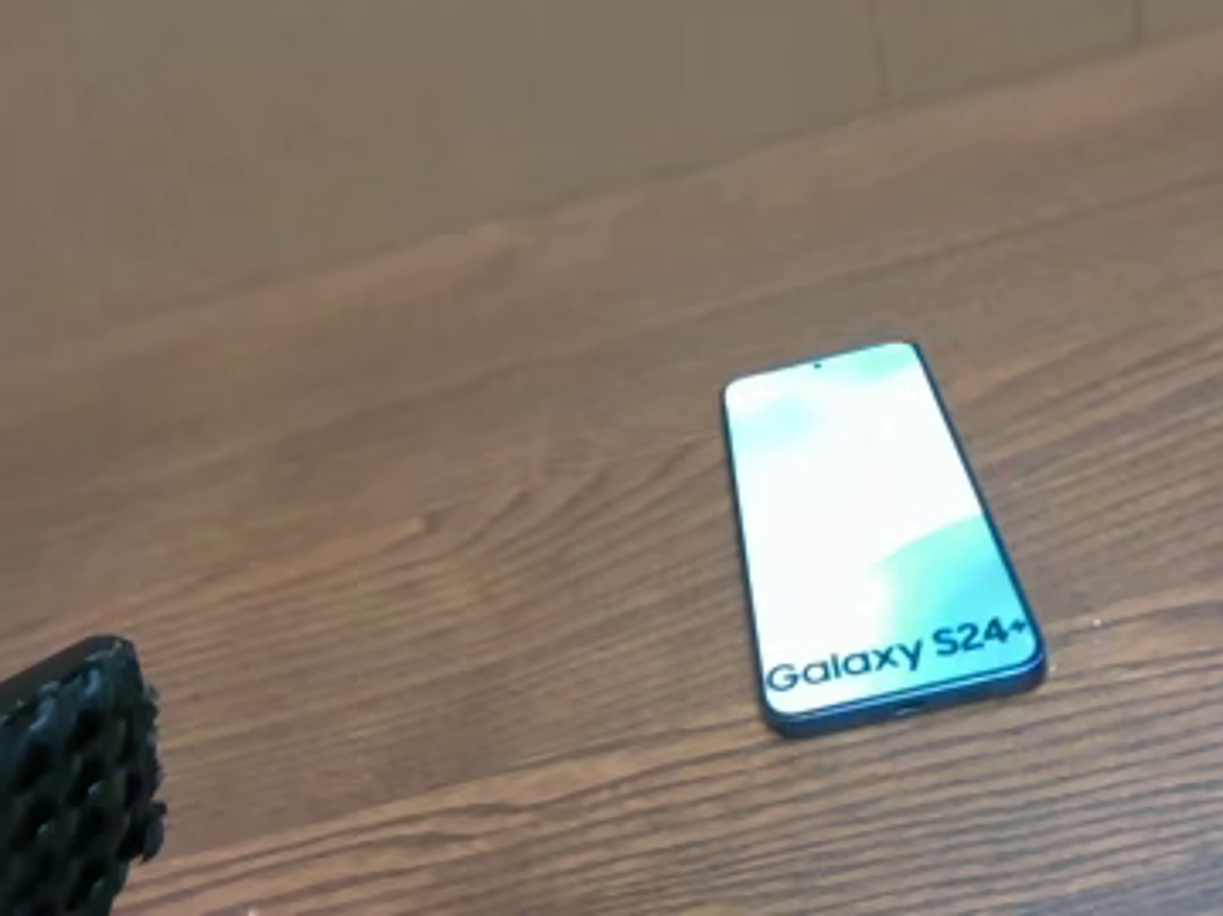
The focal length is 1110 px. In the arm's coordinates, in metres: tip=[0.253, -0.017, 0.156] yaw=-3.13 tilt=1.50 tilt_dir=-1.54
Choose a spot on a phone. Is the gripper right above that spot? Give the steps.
Phone: pixel (894, 621)
Going straight down, the gripper lands: below the image
Error right in the image ~ 0.023 m
Error up in the image ~ 0.154 m
Image right, in the arm's axes = (cos(yaw), sin(yaw)) = (cos(-3.13), sin(-3.13)) = (-1.000, -0.012)
Image up, in the arm's axes = (-sin(yaw), cos(yaw)) = (0.012, -1.000)
Move = error right * image right + error up * image up = 0.023 * (-1.000, -0.012) + 0.154 * (0.012, -1.000) = (-0.021, -0.154) m
Goal = tip + move = (0.253, -0.017) + (-0.021, -0.154) = (0.232, -0.171) m
Distance to move = sqrt((-0.021)**2 + (-0.154)**2) = 0.155 m
Lined up (within 0.02 m)? 0.155 >= 0.02, so no
